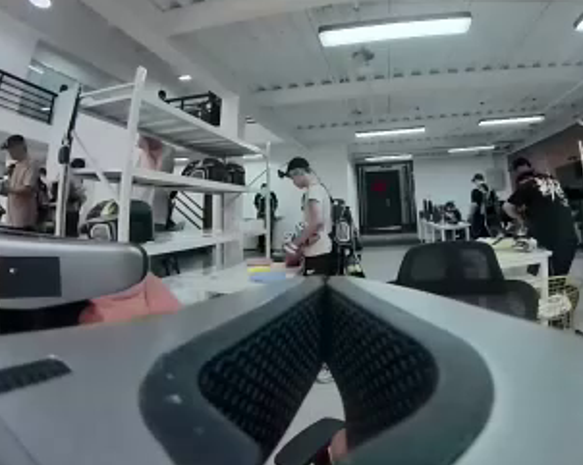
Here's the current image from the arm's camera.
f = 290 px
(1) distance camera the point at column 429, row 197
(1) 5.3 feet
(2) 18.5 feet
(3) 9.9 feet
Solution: 2
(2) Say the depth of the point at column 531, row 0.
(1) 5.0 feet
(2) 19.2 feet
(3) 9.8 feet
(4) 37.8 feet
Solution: 1
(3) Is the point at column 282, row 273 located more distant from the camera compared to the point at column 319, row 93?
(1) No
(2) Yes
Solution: 1
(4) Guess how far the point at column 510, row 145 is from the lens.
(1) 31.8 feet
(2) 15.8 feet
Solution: 2
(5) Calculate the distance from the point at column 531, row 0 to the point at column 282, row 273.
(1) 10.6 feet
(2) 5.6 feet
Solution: 1
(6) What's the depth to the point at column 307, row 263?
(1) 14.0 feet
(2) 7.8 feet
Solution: 2
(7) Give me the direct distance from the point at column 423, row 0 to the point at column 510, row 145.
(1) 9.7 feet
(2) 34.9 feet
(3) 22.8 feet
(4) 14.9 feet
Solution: 4
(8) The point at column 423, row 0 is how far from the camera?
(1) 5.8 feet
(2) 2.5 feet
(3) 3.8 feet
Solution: 1
